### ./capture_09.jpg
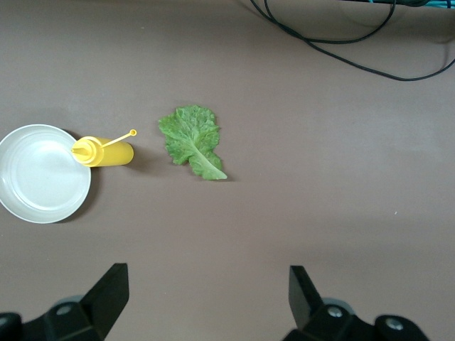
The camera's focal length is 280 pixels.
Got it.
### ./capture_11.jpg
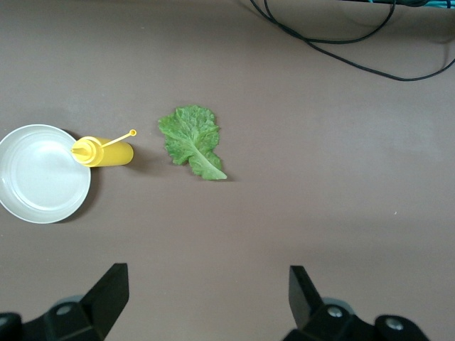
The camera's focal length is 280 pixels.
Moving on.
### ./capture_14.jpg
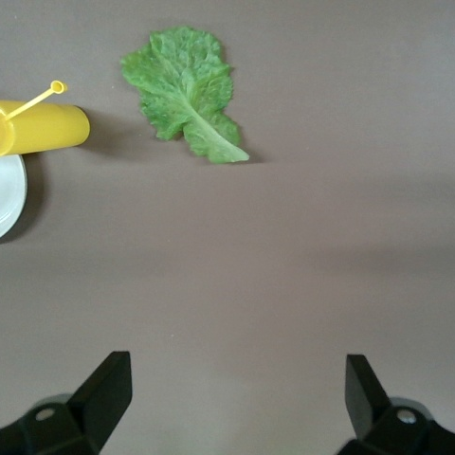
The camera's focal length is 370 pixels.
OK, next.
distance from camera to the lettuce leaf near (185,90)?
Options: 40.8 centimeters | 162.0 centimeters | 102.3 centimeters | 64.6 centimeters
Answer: 40.8 centimeters
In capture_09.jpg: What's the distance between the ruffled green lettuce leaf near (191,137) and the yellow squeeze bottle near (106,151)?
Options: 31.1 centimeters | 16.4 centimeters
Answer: 16.4 centimeters
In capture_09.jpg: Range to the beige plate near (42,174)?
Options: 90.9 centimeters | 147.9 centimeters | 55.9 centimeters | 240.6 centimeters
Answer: 55.9 centimeters
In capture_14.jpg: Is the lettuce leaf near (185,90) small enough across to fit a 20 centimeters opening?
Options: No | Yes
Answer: Yes
